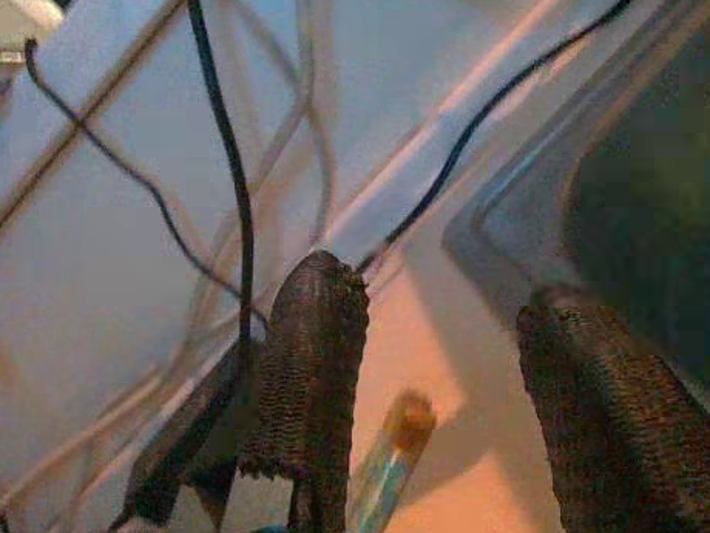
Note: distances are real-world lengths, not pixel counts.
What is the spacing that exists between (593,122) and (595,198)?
0.045 metres

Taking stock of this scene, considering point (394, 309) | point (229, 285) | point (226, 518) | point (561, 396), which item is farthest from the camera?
point (229, 285)

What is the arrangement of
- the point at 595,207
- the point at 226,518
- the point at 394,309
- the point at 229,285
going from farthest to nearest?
the point at 229,285 > the point at 394,309 > the point at 595,207 > the point at 226,518

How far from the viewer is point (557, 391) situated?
85mm

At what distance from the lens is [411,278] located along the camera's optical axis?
35.3cm

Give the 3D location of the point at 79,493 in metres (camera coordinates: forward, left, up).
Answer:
(0.450, 0.196, -0.162)

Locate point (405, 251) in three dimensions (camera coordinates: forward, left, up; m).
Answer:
(0.381, -0.031, 0.009)

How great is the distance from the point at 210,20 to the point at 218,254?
0.446 ft

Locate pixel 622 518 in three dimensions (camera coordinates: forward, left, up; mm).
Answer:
(65, -29, -27)

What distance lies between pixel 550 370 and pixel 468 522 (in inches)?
5.32

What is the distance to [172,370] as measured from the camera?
1.390ft

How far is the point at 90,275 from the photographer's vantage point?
39.5cm

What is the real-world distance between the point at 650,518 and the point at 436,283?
268 mm

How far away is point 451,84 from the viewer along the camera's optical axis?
0.389 m

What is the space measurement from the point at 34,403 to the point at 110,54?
0.769 ft

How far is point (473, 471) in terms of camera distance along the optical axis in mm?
216

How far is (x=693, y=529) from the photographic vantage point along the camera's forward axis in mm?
55

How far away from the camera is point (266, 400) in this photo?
0.227 feet

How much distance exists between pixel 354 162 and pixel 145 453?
241mm

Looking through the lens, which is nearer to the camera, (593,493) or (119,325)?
(593,493)

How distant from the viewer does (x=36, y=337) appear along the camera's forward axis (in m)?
0.407

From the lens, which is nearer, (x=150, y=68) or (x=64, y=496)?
(x=150, y=68)

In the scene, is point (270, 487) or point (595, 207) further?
point (595, 207)
